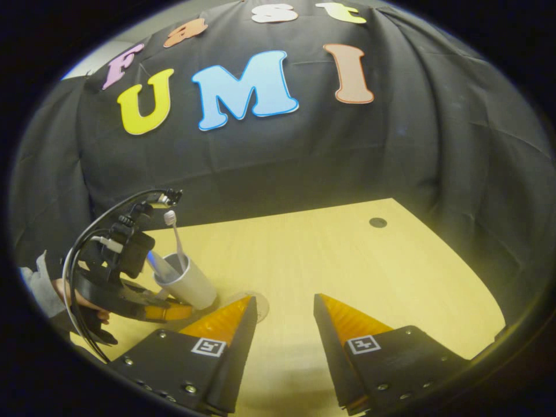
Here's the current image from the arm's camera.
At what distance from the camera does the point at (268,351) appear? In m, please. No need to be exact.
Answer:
0.19 meters
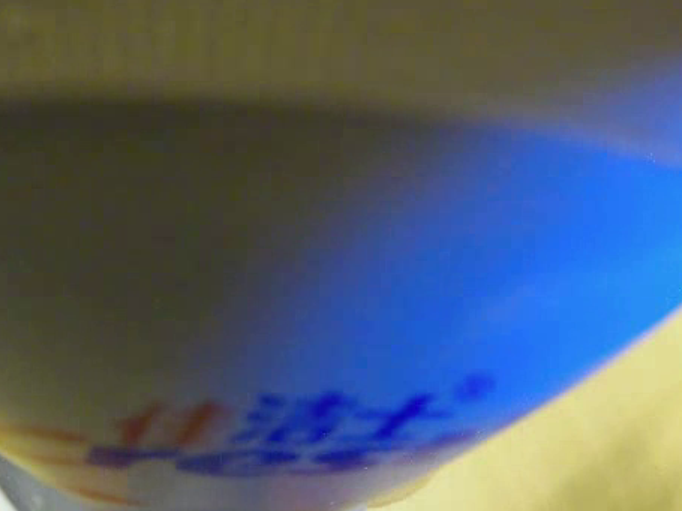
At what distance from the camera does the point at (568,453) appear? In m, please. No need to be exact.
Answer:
0.24 meters
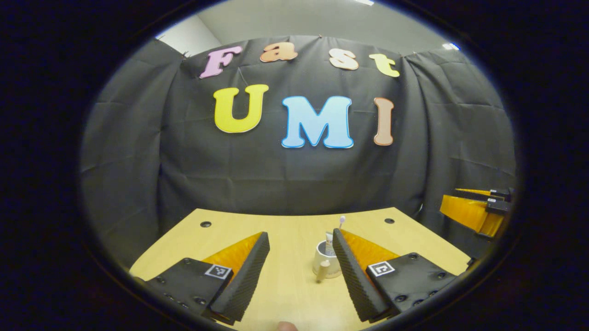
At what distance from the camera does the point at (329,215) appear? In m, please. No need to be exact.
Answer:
0.72 meters
